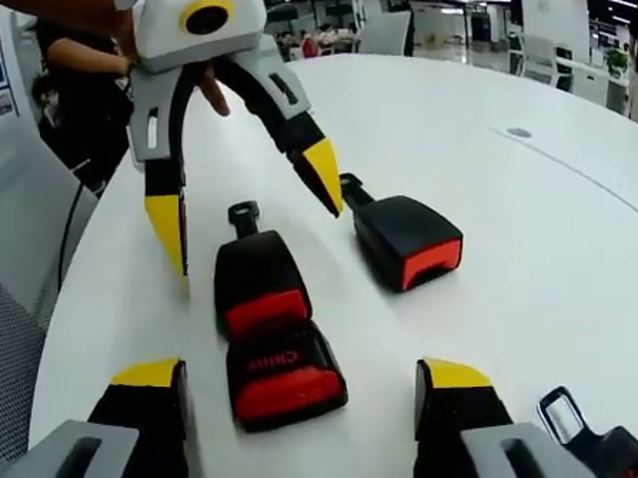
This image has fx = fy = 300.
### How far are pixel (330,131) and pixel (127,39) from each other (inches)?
12.5 in.

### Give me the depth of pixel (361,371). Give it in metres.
0.141 m.

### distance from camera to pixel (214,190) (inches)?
12.7 in.

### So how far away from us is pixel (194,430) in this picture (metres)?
0.119 m.

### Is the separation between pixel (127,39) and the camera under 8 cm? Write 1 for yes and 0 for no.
0

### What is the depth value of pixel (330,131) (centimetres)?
42.3 cm.

